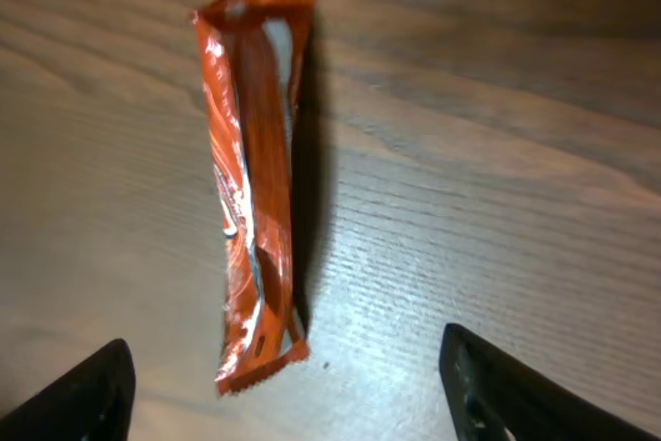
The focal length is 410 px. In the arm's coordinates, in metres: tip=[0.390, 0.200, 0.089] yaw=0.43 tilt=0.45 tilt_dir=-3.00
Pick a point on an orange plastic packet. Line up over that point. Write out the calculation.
Orange plastic packet: pixel (251, 26)
Spot straight below the gripper: (371, 236)
Error right in the image: about -0.038 m
Error up in the image: about 0.083 m
Image right, in the arm's axes = (cos(yaw), sin(yaw)) = (cos(0.43), sin(0.43)) = (0.909, 0.417)
Image up, in the arm's axes = (-sin(yaw), cos(yaw)) = (-0.417, 0.909)
Move = error right * image right + error up * image up = -0.038 * (0.909, 0.417) + 0.083 * (-0.417, 0.909) = (-0.069, 0.060) m
Target = tip + move = (0.390, 0.200) + (-0.069, 0.060) = (0.321, 0.260) m
Distance to move = sqrt((-0.069)^2 + 0.060^2) = 0.091 m
Lined up before the move (within 0.02 m)? 0.091 >= 0.02, so no
